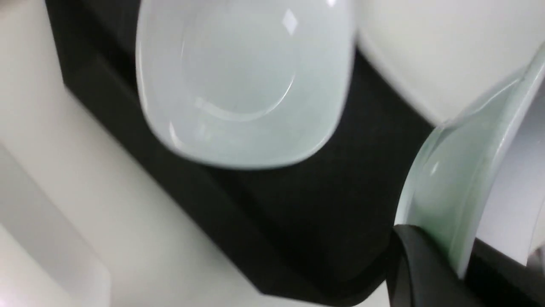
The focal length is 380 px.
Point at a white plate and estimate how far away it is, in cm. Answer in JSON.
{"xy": [245, 60], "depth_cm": 24.0}
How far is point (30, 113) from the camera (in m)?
0.24
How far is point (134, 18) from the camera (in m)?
0.24
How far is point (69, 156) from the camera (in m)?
0.24
